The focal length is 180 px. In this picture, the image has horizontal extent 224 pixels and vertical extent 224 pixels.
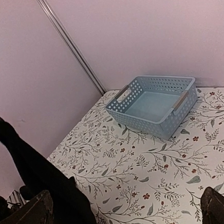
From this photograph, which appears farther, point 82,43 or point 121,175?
point 82,43

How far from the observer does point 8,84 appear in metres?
0.700

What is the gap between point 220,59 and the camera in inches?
17.68

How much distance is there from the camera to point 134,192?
1.357 ft

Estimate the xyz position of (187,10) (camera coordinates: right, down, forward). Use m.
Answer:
(0.209, -0.292, 0.408)

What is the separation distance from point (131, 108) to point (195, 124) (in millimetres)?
306

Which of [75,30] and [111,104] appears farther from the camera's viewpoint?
[75,30]

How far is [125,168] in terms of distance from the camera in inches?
19.48

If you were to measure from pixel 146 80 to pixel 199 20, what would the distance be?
334 millimetres

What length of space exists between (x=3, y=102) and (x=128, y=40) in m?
0.599

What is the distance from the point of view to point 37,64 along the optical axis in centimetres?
77.9

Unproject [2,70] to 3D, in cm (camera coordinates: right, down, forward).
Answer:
(-49.6, -18.4, 67.5)

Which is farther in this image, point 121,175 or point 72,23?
point 72,23

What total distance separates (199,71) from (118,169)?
42.0 centimetres

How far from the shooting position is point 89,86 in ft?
3.219

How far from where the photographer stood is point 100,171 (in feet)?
1.765

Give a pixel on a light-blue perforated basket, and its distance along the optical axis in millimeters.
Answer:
(154, 104), 653 millimeters

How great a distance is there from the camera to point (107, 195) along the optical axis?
44.8 cm
